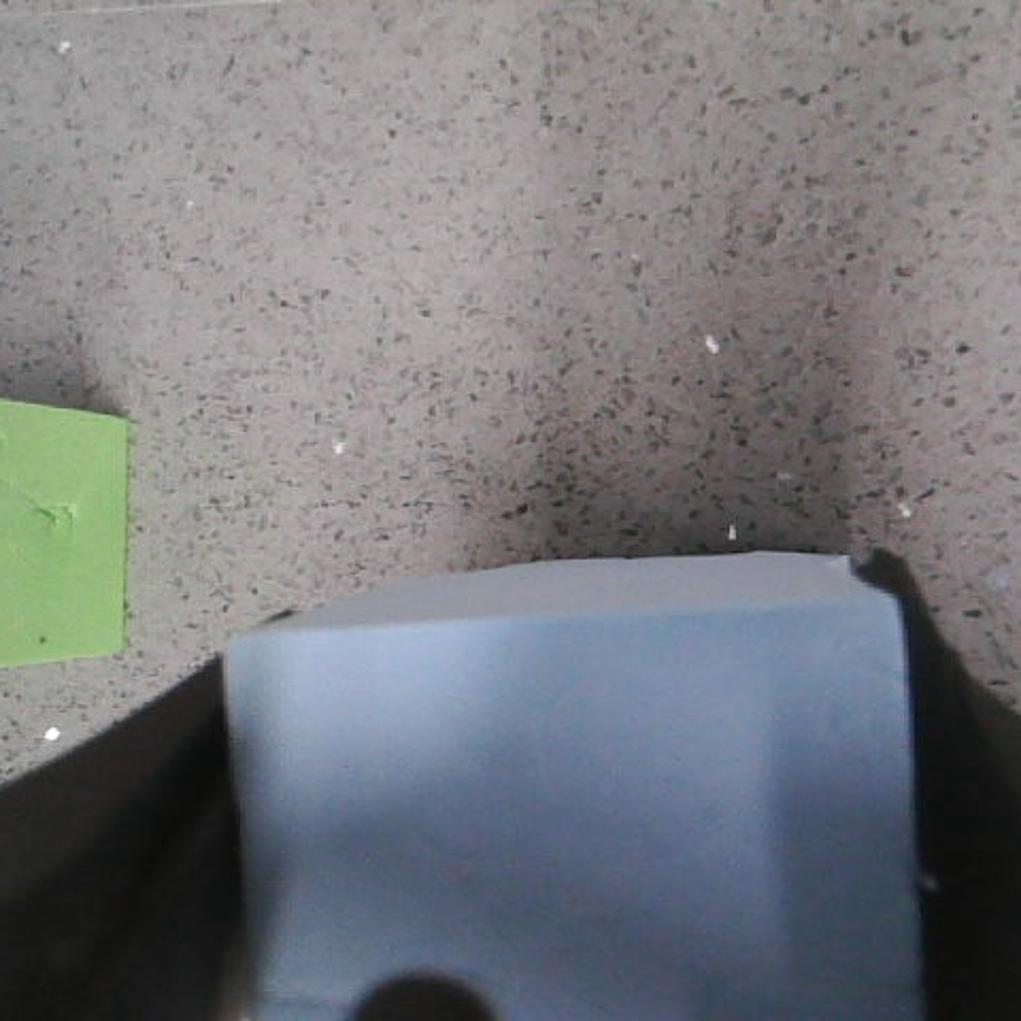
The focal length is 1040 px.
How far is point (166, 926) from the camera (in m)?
0.082
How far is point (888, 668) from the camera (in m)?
0.088
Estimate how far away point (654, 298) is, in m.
0.221
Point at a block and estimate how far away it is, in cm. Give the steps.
Location: (24, 479)
Edge pixels: (25, 405), (25, 662)
Apparent size = 662 − 405 = 257 px
Actual size ≈ 5.8 cm
Depth = focal length × actual size ÷ apparent size = 1040 × 5.8 ÷ 257 = 23.5 cm
